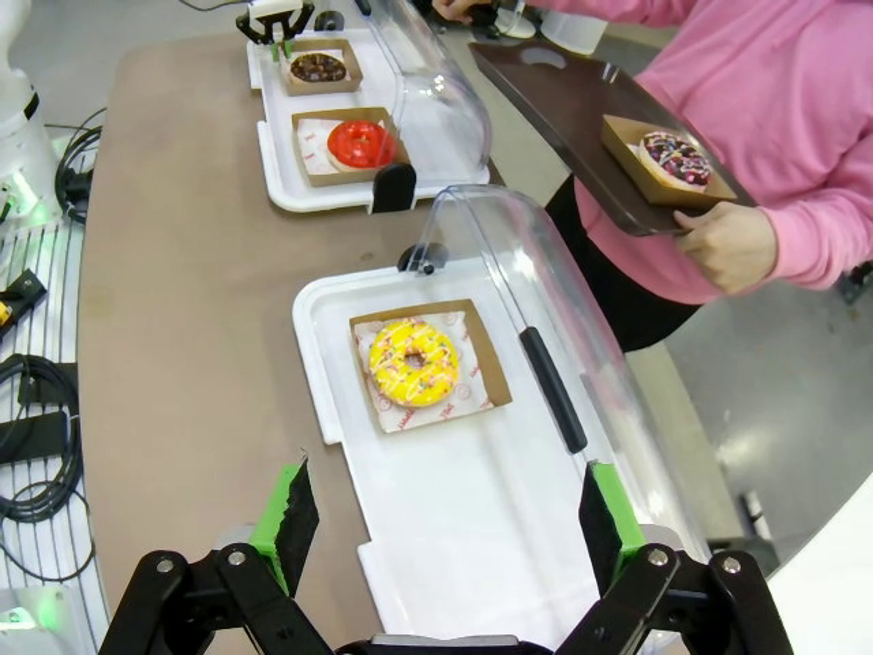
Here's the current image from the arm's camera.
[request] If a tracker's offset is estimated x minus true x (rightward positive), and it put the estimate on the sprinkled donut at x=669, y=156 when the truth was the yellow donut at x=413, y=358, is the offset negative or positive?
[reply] Positive
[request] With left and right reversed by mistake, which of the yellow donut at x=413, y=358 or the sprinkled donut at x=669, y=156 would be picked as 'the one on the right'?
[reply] The yellow donut
